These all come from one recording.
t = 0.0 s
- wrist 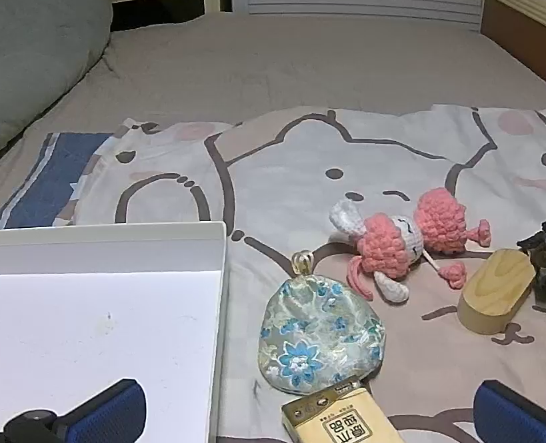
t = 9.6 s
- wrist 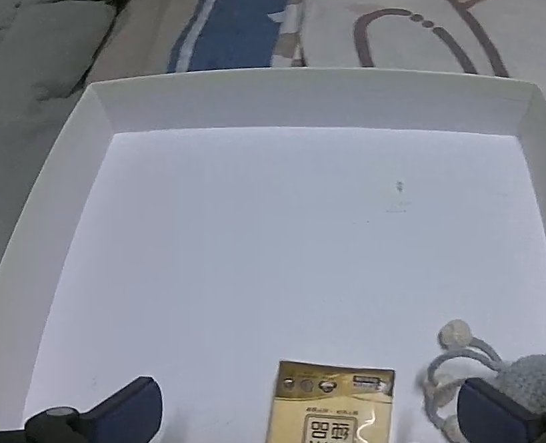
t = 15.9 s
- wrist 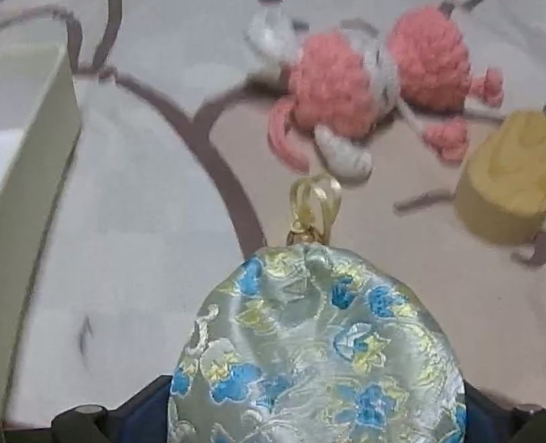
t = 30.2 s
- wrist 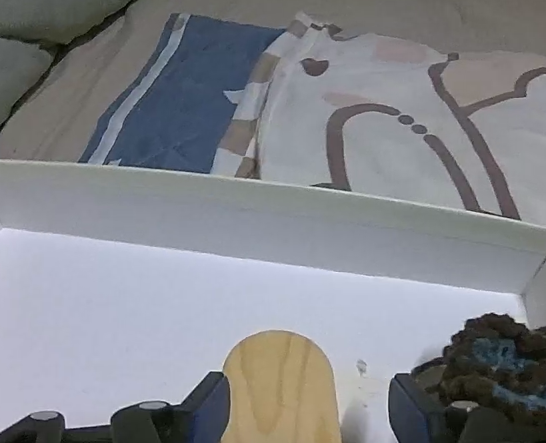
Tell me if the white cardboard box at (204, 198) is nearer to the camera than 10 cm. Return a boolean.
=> false
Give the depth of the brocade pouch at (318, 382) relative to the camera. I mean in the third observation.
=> The distance from the camera to the brocade pouch at (318, 382) is 12 cm.
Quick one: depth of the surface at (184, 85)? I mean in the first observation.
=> The range from the camera to the surface at (184, 85) is 81 cm.
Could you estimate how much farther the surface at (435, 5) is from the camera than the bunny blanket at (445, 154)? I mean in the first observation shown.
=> With the bunny blanket at (445, 154) set to zero depth, the surface at (435, 5) sits at 56 cm.
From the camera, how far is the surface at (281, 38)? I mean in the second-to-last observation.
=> The surface at (281, 38) sits 24 cm from the camera.
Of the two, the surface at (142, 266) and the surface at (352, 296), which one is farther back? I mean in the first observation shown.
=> Of the surface at (142, 266) and the surface at (352, 296), the more remote from the camera is the surface at (142, 266).
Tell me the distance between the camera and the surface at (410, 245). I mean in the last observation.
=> The estimated depth of the surface at (410, 245) from the camera is 24 cm.
